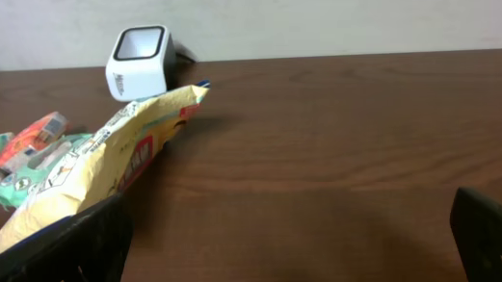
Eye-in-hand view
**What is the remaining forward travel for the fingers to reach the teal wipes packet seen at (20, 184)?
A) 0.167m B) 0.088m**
A) 0.167m

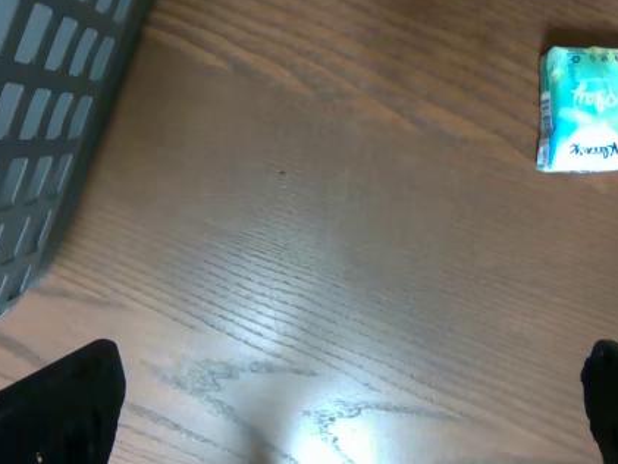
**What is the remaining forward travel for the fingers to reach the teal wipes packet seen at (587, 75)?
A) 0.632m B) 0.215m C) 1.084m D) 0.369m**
B) 0.215m

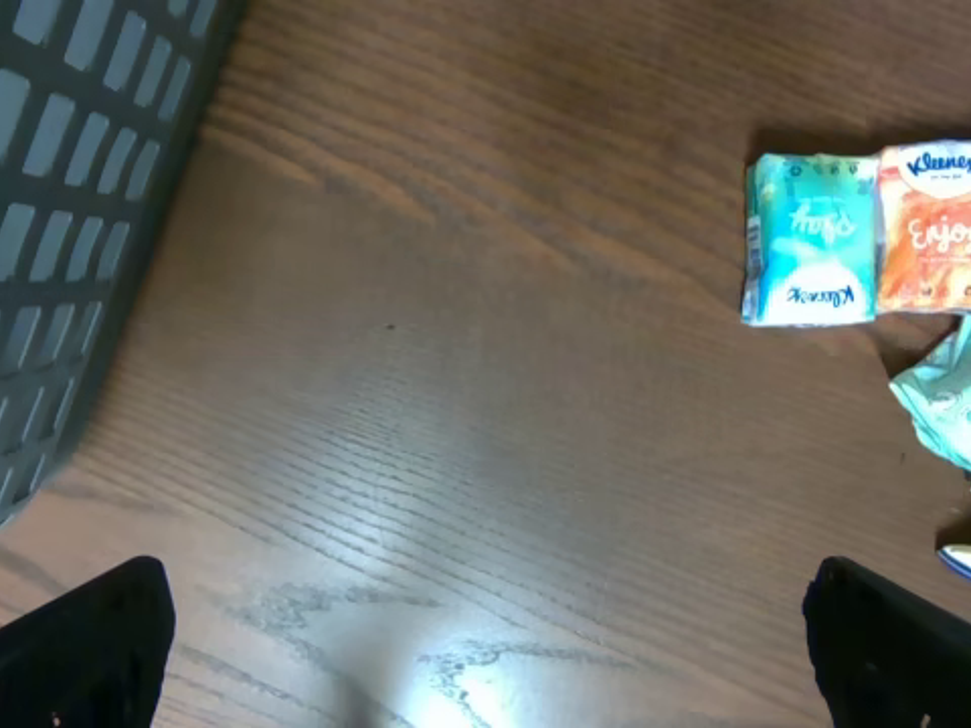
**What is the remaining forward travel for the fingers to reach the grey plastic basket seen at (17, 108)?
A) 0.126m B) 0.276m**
A) 0.126m

